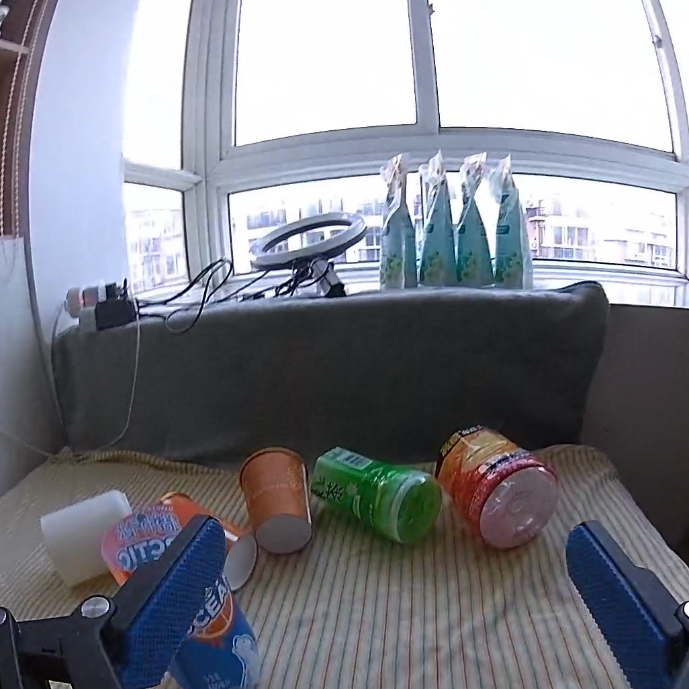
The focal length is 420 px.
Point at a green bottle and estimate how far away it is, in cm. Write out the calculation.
Location: (377, 493)
Opposite edges: (365, 526), (385, 462)
Apparent size = √((385 − 365)² + (526 − 462)²) = 67 px
Real size ≈ 6.1 cm
Distance = focal length × real size / apparent size = 420 × 6.1 / 67 = 38.2 cm
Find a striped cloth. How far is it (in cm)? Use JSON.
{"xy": [390, 651], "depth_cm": 24.9}
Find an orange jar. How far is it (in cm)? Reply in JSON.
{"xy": [497, 496], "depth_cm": 31.5}
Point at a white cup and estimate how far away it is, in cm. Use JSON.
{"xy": [80, 536], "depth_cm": 28.1}
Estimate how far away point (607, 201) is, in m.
1.111
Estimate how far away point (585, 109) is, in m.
1.005
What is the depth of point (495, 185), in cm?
59.1
